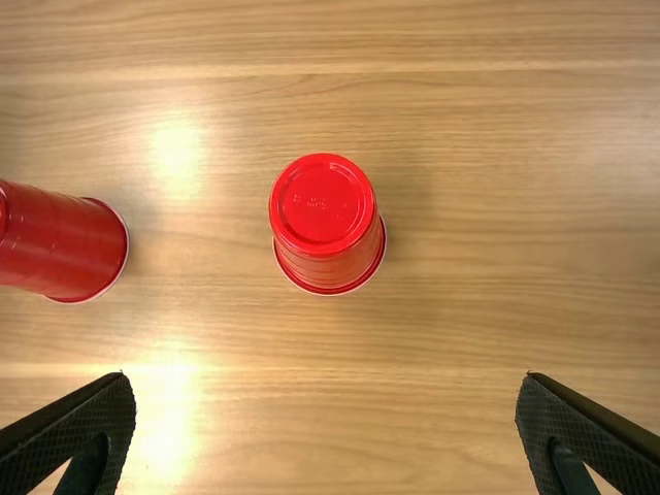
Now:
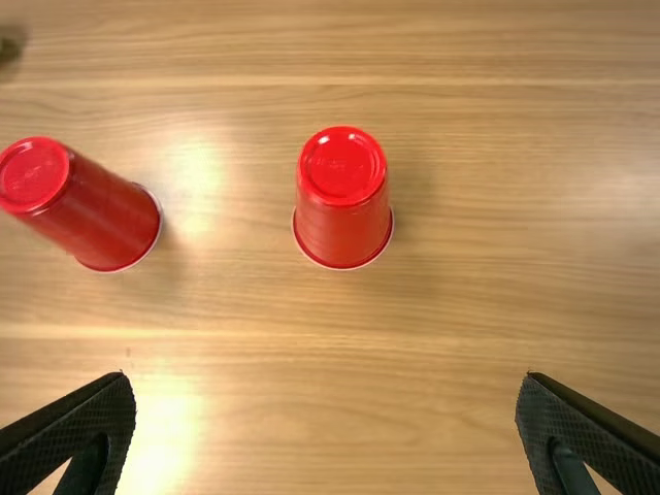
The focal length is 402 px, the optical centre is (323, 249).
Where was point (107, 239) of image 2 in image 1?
[65, 275]
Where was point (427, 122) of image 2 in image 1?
[424, 118]
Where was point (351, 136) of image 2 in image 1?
[331, 166]
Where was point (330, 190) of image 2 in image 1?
[309, 235]
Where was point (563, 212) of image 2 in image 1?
[576, 223]
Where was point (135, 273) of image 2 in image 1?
[104, 303]
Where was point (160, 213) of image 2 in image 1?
[127, 234]
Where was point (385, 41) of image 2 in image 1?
[374, 18]
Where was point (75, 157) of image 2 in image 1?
[10, 193]
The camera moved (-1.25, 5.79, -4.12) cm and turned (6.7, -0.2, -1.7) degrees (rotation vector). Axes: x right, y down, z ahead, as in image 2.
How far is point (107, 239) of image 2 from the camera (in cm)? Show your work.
In image 1: (65, 275)
Lens distortion: small
With the camera's turn undone = (65, 275) rotated by (-6.7, 0.2, 1.7) degrees = (62, 315)
Disparity in y = 315 - 239 = 76 px
Pixels from centre = 315 - 249 = 66 px
Depth = (focal length * move down - pixels from centre * move ahead) / disparity = (402 * 5.79 - 66 * (-4.12)) / 76 = (2327.58 - (-271.92)) / 76 = 2599.5 / 76 = 34.2 cm
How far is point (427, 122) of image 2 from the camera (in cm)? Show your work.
In image 1: (424, 118)
Lens distortion: small
With the camera's turn undone = (424, 118) rotated by (-6.7, 0.2, 1.7) degrees = (426, 171)
Disparity in y = 171 - 122 = 49 px
Pixels from centre = 171 - 249 = -78 px
Depth = (focal length * move down - pixels from centre * move ahead) / disparity = (402 * 5.79 - (-78) * (-4.12)) / 49 = (2327.58 - 321.36) / 49 = 2006.22 / 49 = 40.9 cm
